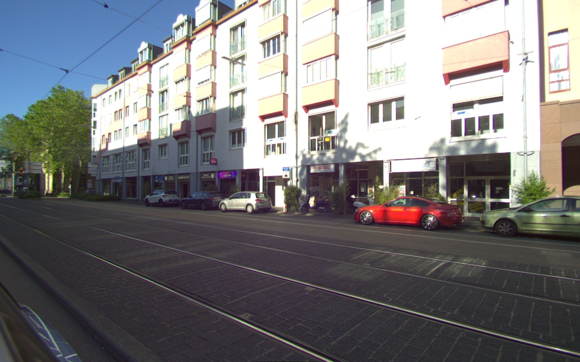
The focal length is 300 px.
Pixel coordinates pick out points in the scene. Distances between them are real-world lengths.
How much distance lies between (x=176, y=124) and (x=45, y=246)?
2277cm

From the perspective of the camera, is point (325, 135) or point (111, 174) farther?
point (111, 174)

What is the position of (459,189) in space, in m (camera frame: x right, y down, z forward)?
(11.35, 0.62, 19.72)

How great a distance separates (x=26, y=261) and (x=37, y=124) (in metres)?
50.7

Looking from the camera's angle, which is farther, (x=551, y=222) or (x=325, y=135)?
(x=325, y=135)

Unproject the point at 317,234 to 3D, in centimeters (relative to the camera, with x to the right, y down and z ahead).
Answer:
(142, 234, 1321)

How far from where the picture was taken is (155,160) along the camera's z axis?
34180mm

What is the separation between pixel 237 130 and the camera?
81.0 feet

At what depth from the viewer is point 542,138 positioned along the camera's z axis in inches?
475

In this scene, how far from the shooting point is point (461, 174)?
19660mm

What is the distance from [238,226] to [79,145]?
44570 millimetres

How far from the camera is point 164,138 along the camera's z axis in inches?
1300

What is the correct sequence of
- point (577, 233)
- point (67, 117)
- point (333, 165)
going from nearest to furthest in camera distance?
point (577, 233), point (333, 165), point (67, 117)

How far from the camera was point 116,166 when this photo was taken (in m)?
42.2

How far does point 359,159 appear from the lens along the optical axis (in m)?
17.4

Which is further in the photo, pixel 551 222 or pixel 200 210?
pixel 200 210

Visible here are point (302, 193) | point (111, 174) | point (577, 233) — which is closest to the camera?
point (577, 233)

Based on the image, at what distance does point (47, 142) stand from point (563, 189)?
68.8 metres

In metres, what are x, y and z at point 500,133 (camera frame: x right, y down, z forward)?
(10.03, -2.12, 14.08)

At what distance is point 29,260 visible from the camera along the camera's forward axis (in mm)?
7239

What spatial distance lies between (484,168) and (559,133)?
17.9 feet

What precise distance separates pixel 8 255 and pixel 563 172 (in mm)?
18437

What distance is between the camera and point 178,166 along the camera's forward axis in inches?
1216
